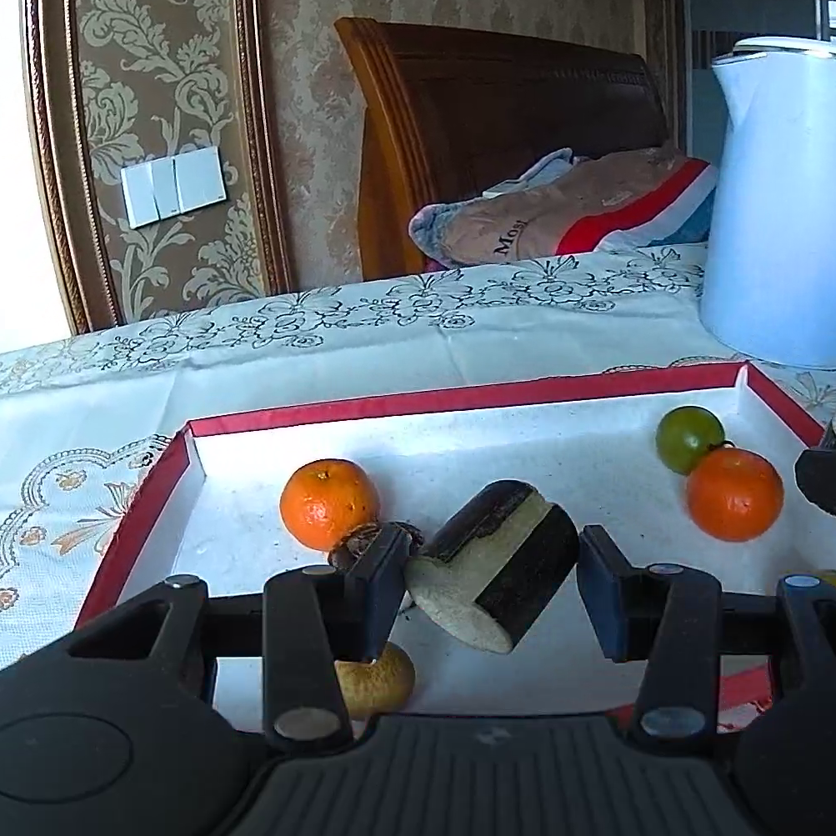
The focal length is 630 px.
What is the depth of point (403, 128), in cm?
112.0
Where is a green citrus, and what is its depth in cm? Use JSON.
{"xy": [688, 438], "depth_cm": 29.0}
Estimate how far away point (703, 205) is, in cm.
159.9
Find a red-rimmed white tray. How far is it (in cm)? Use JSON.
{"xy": [466, 399], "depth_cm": 32.4}
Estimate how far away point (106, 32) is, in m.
0.64
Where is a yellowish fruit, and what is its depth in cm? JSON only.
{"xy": [378, 683], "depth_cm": 17.6}
